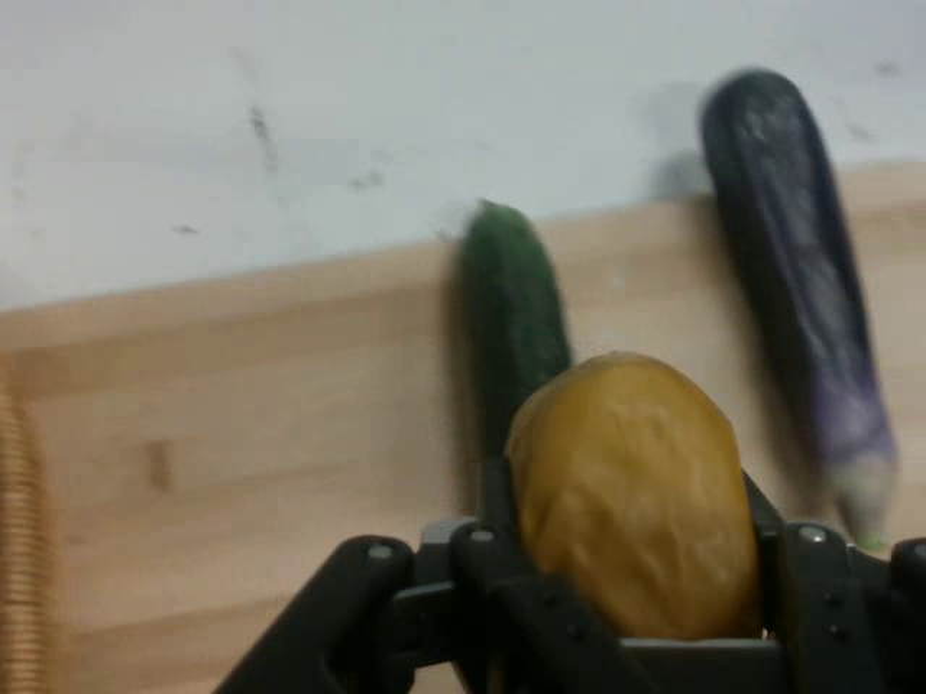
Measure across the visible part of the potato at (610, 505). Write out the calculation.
Actual size ≈ 3.9 cm
Edges: (518, 520), (744, 485)
Size in pixels = sqrt((744 - 518)^2 + (520 - 485)^2) = 229 px
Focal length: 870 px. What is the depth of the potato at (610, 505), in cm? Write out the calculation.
Depth = focal length * actual size / size in pixels = 870 * 3.9 / 229 = 14.8 cm
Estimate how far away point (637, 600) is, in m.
0.135
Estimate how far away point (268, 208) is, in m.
0.389
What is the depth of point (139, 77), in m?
0.415
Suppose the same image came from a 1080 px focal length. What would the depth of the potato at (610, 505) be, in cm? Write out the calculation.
Depth = focal length * actual size / size in pixels = 1080 * 3.9 / 229 = 18.4 cm
